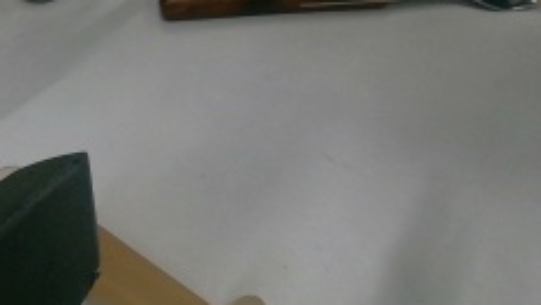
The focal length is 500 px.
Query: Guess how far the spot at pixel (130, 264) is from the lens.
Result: approximately 13.1 cm
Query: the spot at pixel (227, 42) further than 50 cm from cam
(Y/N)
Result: N
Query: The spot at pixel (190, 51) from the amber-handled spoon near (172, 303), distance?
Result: approximately 10.4 cm
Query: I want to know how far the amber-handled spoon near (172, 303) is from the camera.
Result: approximately 12.6 cm
